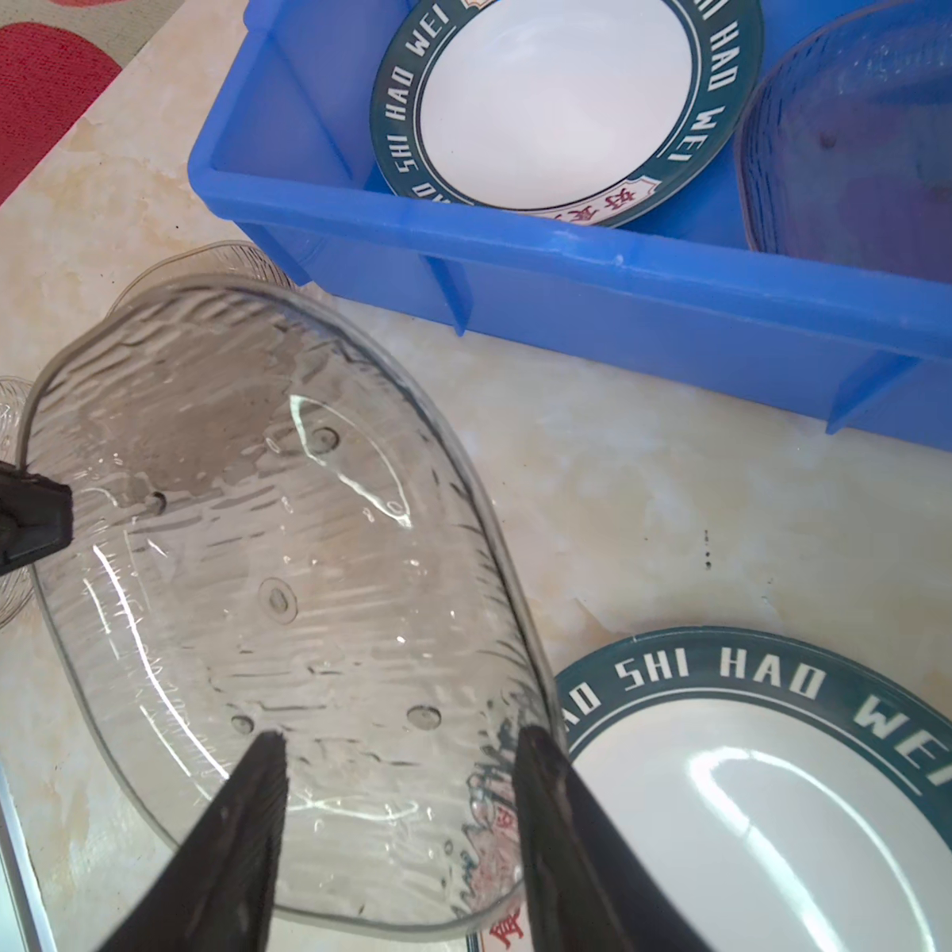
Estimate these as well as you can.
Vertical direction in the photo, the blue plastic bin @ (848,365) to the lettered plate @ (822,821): down.
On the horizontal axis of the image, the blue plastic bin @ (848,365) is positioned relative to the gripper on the right.
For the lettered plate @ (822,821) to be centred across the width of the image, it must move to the left.
